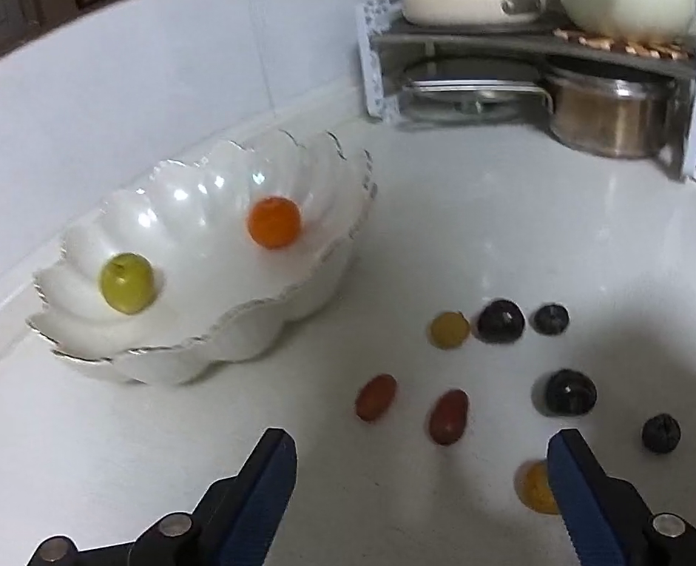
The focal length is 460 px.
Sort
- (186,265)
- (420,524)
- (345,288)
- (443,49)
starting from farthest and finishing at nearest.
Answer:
(443,49) → (186,265) → (345,288) → (420,524)

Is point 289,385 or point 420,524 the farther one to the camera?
point 289,385

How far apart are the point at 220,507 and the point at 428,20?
0.520 meters

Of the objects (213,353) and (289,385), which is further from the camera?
(289,385)

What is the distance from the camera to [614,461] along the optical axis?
7.35 inches

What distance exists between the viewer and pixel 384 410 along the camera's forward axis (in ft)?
0.789

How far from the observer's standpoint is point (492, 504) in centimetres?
18.8

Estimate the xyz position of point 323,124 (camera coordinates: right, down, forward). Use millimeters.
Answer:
(-37, -211, 585)

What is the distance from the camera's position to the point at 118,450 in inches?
10.03

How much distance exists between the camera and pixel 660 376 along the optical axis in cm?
21.7

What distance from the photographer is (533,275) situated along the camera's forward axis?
1.006 feet

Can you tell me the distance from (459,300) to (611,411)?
0.414ft

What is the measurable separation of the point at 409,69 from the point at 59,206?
47.5 centimetres

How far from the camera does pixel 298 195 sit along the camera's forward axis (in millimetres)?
403

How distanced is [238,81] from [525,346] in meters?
0.429

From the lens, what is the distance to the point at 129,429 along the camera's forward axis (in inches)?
10.53

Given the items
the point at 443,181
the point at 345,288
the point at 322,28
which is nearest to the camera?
the point at 345,288

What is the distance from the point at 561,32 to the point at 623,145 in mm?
143

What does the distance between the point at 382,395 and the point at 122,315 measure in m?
0.233

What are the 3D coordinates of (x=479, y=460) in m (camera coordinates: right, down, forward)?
(0.064, 0.089, 0.208)

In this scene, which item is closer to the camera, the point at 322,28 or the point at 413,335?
the point at 413,335

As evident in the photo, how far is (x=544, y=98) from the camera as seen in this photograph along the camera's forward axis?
465 millimetres

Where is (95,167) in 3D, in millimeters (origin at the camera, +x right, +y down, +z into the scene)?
(-262, -120, 405)
